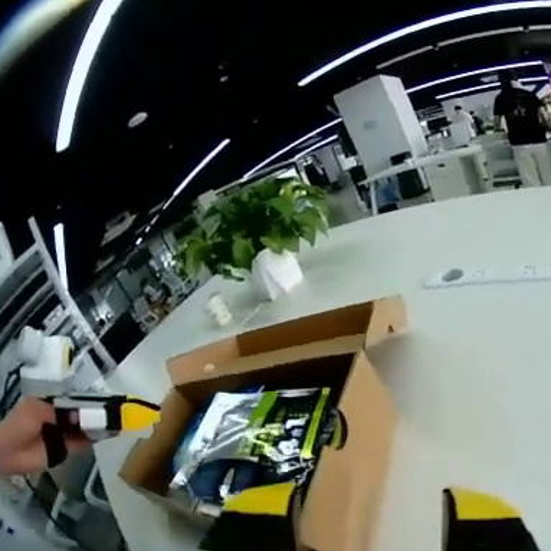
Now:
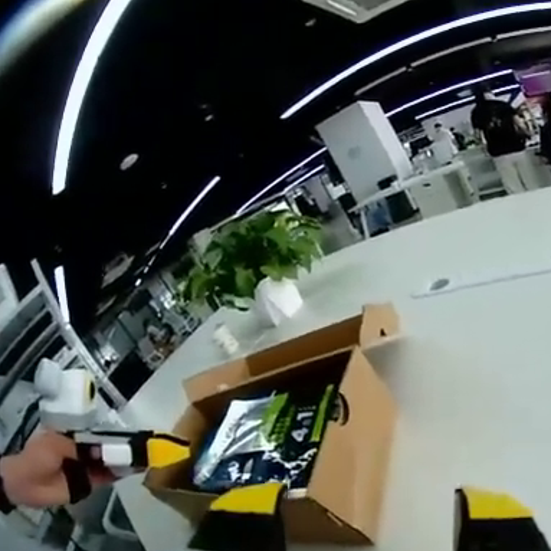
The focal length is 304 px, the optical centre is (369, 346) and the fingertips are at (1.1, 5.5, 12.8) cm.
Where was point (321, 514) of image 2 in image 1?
out of view
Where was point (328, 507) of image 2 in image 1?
[318, 546]
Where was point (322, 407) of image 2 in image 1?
[317, 416]
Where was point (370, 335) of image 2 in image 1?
[377, 334]
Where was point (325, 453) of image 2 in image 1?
[318, 484]
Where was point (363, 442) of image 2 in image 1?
[360, 460]
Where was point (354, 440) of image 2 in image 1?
[351, 459]
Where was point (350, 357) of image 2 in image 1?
[353, 361]
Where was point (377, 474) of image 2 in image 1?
[373, 495]
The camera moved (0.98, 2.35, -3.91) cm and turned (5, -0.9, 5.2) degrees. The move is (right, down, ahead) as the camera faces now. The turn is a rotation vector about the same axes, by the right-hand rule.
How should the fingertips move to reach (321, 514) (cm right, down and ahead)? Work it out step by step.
Same point in image 1: out of view, so can't triangulate
Estimated depth: about 17.3 cm
Right of the camera: about -3.1 cm
Down from the camera: about 10.9 cm
Offset = (right, down, depth) - fingertips = (-3.1, 10.9, 17.3) - (1.1, 5.5, 12.8) = (-4.2, 5.4, 4.5) cm
Would closing now pinch that exact spot? no
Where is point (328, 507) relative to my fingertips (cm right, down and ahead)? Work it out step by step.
Same point in image 1: (318, 546)
Lens distortion: too large to triangulate
Estimated depth: about 17.1 cm
Right of the camera: about -2.6 cm
Down from the camera: about 10.1 cm
Offset = (right, down, depth) - fingertips = (-2.6, 10.1, 17.1) - (1.1, 5.5, 12.8) = (-3.7, 4.6, 4.3) cm
Would closing now pinch that exact spot? no
